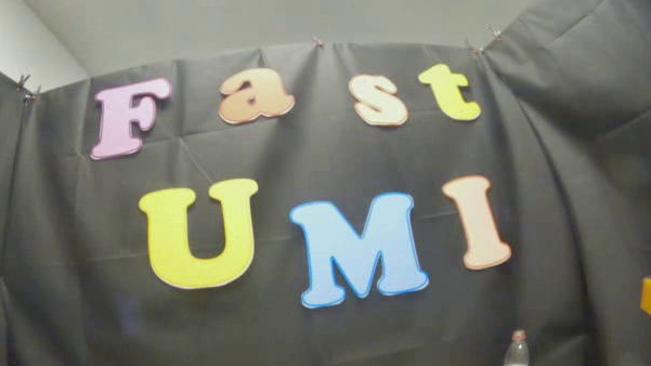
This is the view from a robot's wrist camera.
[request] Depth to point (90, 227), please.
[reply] Around 87.4 cm.
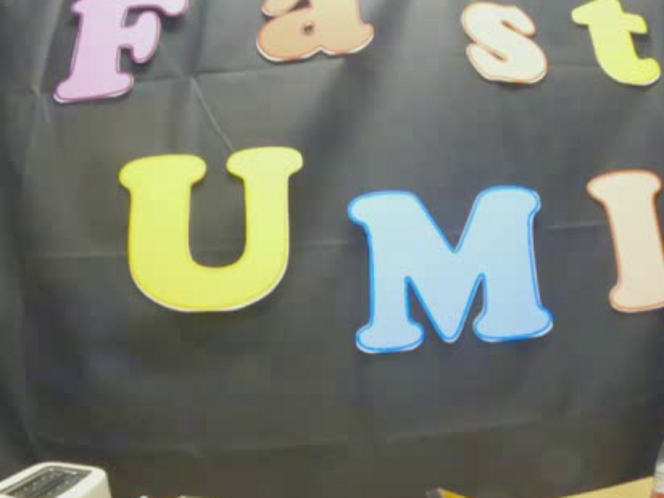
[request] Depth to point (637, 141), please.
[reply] Around 101.9 cm.
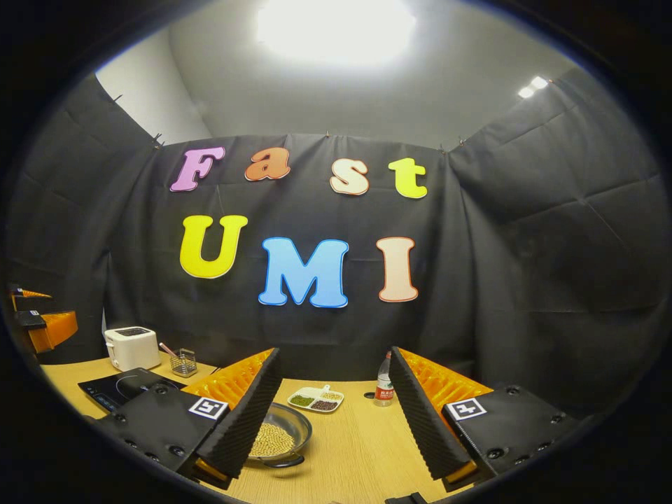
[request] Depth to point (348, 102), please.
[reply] Around 185.1 cm.
